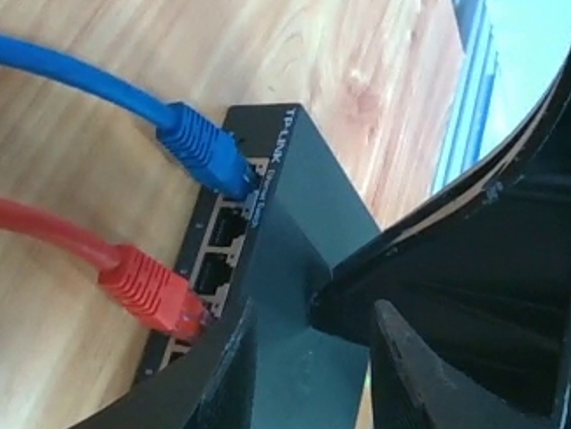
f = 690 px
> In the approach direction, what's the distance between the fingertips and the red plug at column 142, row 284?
About 1.1 cm.
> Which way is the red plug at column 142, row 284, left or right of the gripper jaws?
Left.
